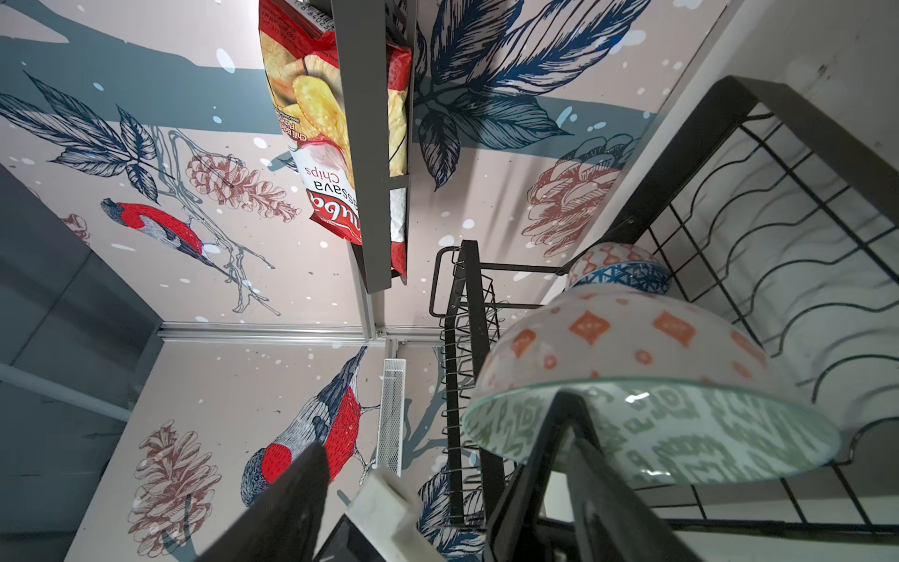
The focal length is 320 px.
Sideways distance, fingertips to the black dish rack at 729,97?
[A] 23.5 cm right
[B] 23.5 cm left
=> A
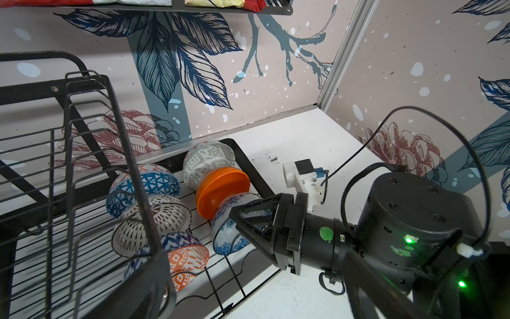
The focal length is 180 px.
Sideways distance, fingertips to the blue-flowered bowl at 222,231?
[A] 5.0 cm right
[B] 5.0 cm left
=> B
